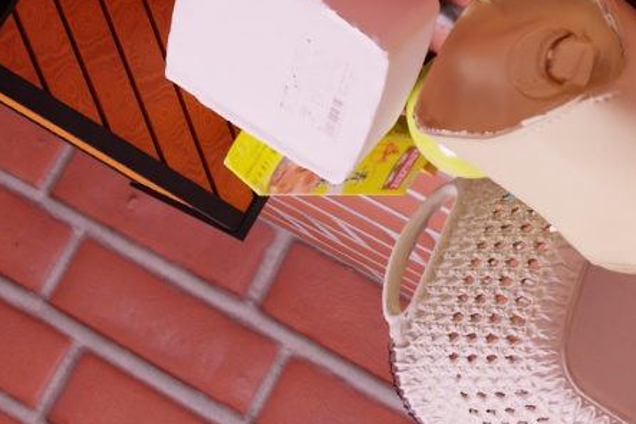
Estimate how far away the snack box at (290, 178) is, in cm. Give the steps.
Edges: (232, 172), (422, 154)
True size ≈ 10.3 cm
Size in pixels = √((422 − 232)² + (172 − 154)²) = 191 px
Focal length ≈ 1320 px
Depth = focal length × true size / size in pixels = 1320 × 10.3 / 191 = 71.2 cm
